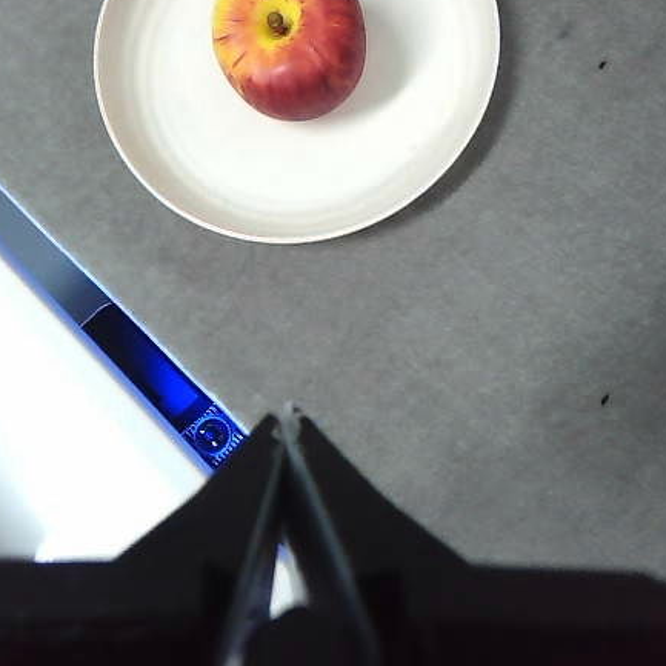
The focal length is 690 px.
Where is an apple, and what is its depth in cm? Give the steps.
Pixel: (289, 39)
Opposite edges: (213, 35), (365, 35)
Span in pixels = 365 - 213 = 152 px
Actual span: about 6.9 cm
Depth = focal length * actual span / span in pixels = 690 * 6.9 / 152 = 31.3 cm
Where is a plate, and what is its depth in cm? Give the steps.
Pixel: (248, 174)
Opposite edges: (96, 85), (492, 85)
Span in pixels = 492 - 96 = 396 px
Actual span: about 19.9 cm
Depth = focal length * actual span / span in pixels = 690 * 19.9 / 396 = 34.7 cm
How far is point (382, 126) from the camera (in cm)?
35.3
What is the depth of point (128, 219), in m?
0.366
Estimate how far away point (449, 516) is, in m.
0.327
